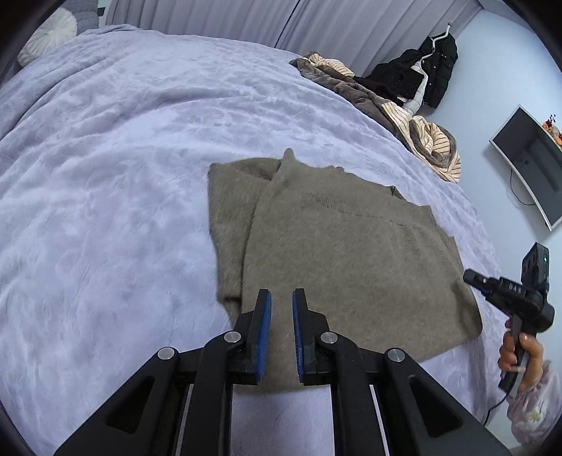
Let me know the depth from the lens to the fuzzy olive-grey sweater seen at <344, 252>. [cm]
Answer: The depth is 22.9 cm.
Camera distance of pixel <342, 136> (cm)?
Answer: Depth: 41.1 cm.
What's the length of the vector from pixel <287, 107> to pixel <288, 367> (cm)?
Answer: Around 43.2 cm.
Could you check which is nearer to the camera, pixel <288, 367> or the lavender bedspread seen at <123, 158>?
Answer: That would be pixel <288, 367>.
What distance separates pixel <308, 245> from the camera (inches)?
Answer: About 8.6 in.
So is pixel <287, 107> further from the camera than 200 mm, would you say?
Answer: Yes.
